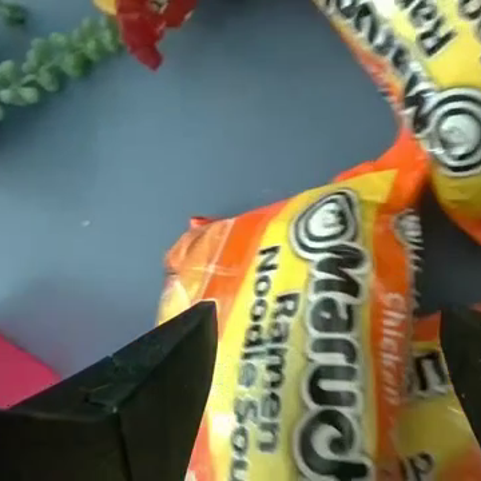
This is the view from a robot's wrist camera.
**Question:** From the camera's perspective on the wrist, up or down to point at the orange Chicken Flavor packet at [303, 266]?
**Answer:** up

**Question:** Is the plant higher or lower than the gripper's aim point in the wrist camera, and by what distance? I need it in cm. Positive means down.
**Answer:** -7.1

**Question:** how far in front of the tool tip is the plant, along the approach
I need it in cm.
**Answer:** 12.7

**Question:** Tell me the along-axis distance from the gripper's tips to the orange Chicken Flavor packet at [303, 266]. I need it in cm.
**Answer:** 0.6

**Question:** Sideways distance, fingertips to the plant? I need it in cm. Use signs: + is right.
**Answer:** -11.9

